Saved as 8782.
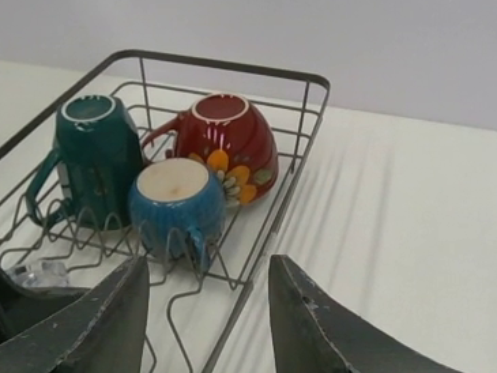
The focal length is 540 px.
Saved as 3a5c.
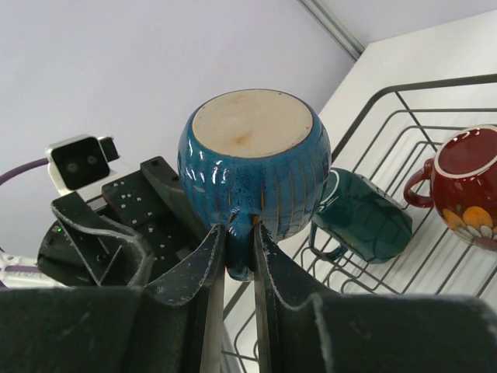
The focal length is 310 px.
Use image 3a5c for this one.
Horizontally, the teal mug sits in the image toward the right.
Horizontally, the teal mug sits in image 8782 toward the left.
